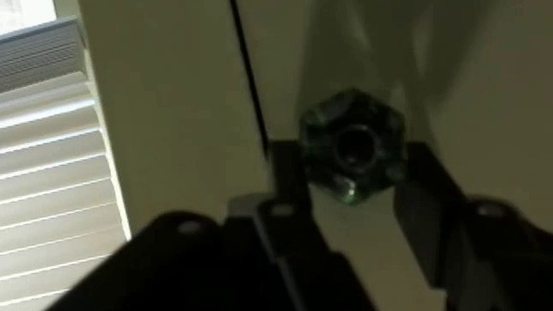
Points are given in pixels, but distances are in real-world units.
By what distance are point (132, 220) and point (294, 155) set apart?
0.195 ft

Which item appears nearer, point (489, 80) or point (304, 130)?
point (304, 130)

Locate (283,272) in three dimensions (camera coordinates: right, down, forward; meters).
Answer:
(0.001, 0.018, 0.101)

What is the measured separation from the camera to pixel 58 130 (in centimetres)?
51.2

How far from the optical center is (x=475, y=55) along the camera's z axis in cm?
19.8

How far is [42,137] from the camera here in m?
0.513

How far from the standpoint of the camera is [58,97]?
0.504 m

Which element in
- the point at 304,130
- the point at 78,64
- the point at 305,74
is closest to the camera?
the point at 304,130

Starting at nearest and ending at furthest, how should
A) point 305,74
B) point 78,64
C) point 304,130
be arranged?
point 304,130 < point 305,74 < point 78,64

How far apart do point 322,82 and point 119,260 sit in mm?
102

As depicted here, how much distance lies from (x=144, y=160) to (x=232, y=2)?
0.182 ft

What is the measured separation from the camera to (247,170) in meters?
0.188

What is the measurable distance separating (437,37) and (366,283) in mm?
78

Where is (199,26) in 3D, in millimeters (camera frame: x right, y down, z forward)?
(-24, -39, 188)

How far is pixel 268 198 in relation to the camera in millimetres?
134

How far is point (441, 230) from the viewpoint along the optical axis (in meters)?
0.139

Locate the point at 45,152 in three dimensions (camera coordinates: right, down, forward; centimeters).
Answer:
(-19.4, -0.2, 51.6)

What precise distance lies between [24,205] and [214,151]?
0.390 meters

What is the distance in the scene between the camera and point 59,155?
1.696ft

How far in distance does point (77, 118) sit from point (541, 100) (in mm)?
396

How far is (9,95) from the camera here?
19.74 inches

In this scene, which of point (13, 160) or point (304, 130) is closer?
point (304, 130)

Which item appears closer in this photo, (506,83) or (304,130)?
(304,130)
